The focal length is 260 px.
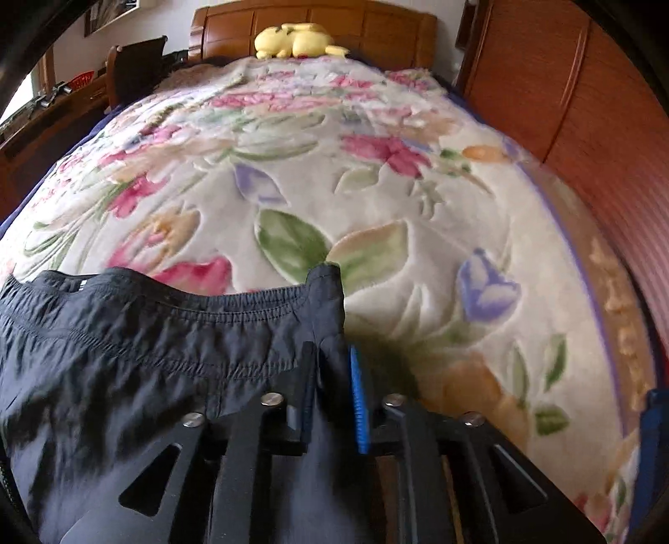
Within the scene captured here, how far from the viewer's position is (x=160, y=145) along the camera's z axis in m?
0.376

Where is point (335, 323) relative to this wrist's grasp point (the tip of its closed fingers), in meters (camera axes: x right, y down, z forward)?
(-0.001, -0.015, 0.009)

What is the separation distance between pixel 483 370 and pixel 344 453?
0.150 metres

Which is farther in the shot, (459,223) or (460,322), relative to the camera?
(459,223)

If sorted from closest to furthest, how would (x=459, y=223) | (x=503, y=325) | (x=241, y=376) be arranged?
(x=241, y=376), (x=503, y=325), (x=459, y=223)

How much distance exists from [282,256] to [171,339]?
4.80 inches

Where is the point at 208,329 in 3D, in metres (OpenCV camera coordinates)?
(-0.094, 0.033, 0.173)

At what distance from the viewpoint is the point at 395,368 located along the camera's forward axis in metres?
0.185

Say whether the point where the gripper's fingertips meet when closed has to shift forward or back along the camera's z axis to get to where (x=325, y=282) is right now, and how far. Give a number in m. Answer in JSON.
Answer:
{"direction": "forward", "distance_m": 0.027}

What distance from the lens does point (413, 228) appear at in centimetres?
26.8

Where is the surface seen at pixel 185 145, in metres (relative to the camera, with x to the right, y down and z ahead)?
(-0.275, -0.254, 0.367)

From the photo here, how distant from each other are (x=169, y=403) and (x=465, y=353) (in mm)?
231

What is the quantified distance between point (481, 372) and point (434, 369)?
0.148 ft

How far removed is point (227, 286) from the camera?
0.211 meters

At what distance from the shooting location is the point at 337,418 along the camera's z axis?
0.103m

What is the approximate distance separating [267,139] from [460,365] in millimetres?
413

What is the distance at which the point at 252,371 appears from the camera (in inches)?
6.29

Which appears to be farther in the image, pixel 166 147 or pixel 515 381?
pixel 166 147

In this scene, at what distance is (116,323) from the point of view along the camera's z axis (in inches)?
5.83

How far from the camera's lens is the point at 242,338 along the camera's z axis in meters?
0.173

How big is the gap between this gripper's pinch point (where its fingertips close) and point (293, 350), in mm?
47

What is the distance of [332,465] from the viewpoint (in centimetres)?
9.3

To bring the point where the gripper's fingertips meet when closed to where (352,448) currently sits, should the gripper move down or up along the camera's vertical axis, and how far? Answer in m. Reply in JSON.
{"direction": "down", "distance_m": 0.034}

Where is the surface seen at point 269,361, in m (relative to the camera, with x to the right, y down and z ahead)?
(-0.043, 0.051, 0.163)

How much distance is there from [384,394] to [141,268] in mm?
261

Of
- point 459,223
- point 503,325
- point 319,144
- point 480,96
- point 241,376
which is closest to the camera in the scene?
point 241,376

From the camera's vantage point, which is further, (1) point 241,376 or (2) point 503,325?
(2) point 503,325
